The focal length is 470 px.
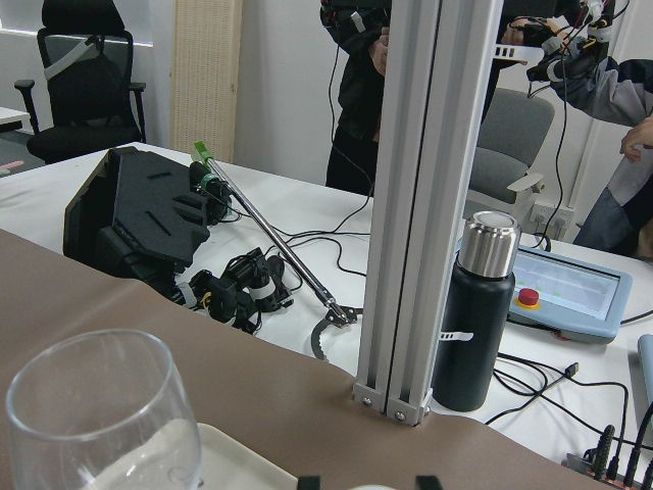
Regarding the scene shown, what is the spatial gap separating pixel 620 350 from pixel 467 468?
17.51 inches

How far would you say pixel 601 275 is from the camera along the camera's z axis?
82.8 centimetres

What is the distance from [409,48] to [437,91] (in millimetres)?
32

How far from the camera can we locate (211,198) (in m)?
0.993

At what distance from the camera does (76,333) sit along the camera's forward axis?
52.3cm

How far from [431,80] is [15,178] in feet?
4.106

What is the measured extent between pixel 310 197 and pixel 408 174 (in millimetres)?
867

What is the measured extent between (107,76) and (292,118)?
1.160 m

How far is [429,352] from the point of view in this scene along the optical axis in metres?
0.386

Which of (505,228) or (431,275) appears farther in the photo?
(505,228)

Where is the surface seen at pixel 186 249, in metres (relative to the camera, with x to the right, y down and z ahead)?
(-0.217, 0.009, 0.725)

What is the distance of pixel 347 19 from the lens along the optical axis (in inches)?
40.89

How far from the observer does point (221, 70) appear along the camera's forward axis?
2468mm

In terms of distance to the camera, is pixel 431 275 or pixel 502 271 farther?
pixel 502 271

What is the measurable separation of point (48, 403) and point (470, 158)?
27.8cm

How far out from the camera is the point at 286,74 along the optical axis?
254.9 centimetres

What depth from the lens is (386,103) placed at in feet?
1.048

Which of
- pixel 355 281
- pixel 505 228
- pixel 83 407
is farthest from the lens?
pixel 355 281

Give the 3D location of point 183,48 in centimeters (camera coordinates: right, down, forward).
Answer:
(-75.9, -102.4, 247.5)

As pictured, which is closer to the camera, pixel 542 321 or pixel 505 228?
pixel 505 228

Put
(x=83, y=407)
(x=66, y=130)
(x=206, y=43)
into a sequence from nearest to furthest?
(x=83, y=407)
(x=206, y=43)
(x=66, y=130)

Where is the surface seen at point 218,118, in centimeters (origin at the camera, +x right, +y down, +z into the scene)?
(-59.3, -67.8, 257.0)

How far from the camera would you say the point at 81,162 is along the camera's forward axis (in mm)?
1330
